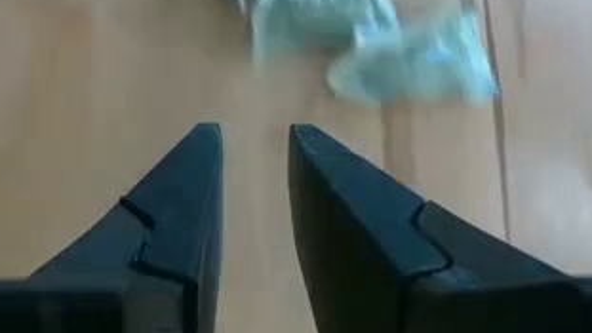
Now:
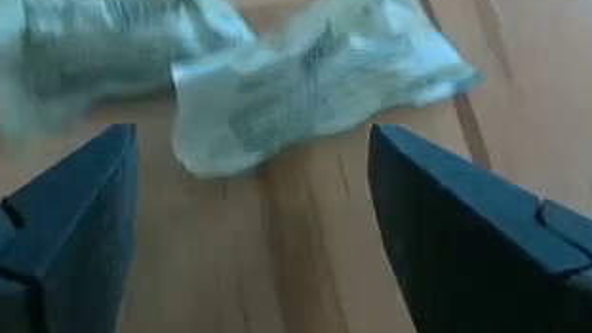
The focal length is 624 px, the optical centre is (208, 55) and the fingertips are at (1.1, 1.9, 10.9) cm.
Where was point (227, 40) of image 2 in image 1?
[385, 24]
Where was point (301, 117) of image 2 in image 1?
[404, 84]
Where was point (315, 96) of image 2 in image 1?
[412, 73]
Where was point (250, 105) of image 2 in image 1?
[378, 70]
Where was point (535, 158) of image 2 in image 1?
[533, 136]
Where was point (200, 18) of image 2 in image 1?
[375, 4]
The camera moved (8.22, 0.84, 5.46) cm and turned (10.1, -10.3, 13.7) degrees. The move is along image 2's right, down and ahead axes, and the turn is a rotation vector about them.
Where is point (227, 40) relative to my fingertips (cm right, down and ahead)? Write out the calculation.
Match in image 1: (385, 24)
Lens distortion: small
Without the rotation = (385, 24) rotated by (-10.1, 10.3, -13.7) degrees = (513, 77)
Shift in x = 513 − 227 = 286 px
Pixels from centre = 513 − 208 = 305 px
Depth = (focal length × move right − pixels from centre × move ahead) / shift = (624 × 8.22 − 305 × 5.46) / 286 = (5129.28 − 1665.3) / 286 = 3463.98 / 286 = 12.1 cm
Right of the camera = (x − centre x) × depth / focal length = (227 − 208) × 12.1 / 624 = 0.4 cm
Down from the camera = (y − centre y) × depth / focal length = (40 − 55) × 12.1 / 624 = -0.3 cm
From the fingertips = (right, down, depth) − fingertips = (0.4, -0.3, 12.1) − (1.1, 1.9, 10.9) = (-0.7, -2.2, 1.2) cm
If I closed now, would that point be between the fingertips? no
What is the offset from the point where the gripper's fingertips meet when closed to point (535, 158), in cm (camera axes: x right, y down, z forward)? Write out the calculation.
Match in image 1: (533, 136)
Lens distortion: small
Without the rotation = (533, 136) rotated by (-10.1, 10.3, -13.7) degrees = (731, 160)
Shift in x = 731 − 535 = 196 px
Pixels from centre = 731 − 208 = 523 px
Depth = (focal length × move right − pixels from centre × move ahead) / shift = (624 × 8.22 − 523 × 5.46) / 196 = (5129.28 − 2855.58) / 196 = 2273.7 / 196 = 11.6 cm
Right of the camera = (x − centre x) × depth / focal length = (535 − 208) × 11.6 / 624 = 6.1 cm
Down from the camera = (y − centre y) × depth / focal length = (158 − 55) × 11.6 / 624 = 1.9 cm
From the fingertips = (right, down, depth) − fingertips = (6.1, 1.9, 11.6) − (1.1, 1.9, 10.9) = (5.0, 0.0, 0.7) cm
If I closed now, would that point be between the fingertips? no
